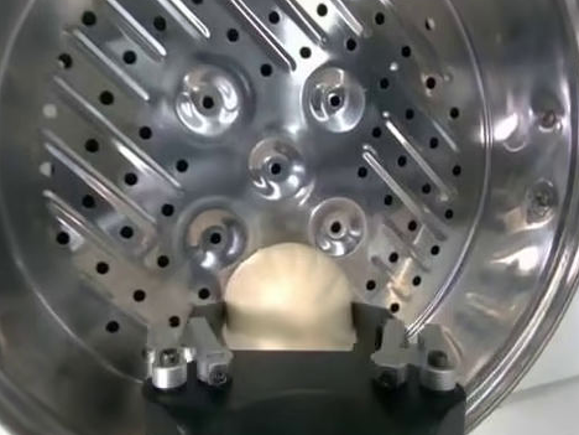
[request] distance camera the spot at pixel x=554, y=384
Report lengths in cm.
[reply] 51.2 centimeters, roughly.
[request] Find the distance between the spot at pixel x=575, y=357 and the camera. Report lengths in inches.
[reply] The spot at pixel x=575, y=357 sits about 20.9 inches away.
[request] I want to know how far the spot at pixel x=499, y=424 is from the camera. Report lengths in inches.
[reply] About 17.8 inches from the camera.
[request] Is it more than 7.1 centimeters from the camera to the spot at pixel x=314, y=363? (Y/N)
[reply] Y
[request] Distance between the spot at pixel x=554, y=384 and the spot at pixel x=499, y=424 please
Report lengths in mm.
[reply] The distance is about 115 millimeters.
